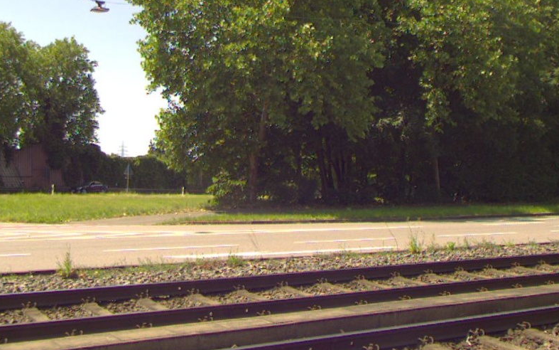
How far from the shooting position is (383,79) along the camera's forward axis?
42679mm

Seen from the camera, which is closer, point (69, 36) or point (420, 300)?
point (420, 300)

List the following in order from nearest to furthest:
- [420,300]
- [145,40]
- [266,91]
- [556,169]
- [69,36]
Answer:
[420,300] < [266,91] < [145,40] < [556,169] < [69,36]

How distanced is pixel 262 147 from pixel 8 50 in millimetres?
41076

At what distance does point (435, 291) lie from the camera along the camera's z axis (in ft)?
28.7

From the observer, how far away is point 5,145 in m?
69.1

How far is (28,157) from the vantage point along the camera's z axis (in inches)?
2852

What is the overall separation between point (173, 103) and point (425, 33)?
1277 centimetres

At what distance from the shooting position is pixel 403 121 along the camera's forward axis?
35545mm

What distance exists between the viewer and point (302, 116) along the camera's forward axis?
115 ft

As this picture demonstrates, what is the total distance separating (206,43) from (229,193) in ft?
23.0

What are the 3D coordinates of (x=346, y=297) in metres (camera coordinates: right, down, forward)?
(0.73, 1.31, 7.99)

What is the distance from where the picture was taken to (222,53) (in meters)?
27.8

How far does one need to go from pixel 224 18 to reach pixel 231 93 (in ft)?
12.1

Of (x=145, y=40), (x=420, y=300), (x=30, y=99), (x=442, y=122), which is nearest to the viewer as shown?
(x=420, y=300)

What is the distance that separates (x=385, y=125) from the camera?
3595cm

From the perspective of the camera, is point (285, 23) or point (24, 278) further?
point (285, 23)

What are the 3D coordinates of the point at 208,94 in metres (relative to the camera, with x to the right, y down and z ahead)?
(-3.07, -3.27, 29.51)

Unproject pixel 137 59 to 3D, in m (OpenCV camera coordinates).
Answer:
(-7.39, -5.73, 35.48)

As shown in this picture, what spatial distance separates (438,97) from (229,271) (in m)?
26.9

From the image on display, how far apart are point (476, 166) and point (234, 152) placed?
48.8ft

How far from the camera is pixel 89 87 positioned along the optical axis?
77760 mm

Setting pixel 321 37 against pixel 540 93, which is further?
pixel 540 93
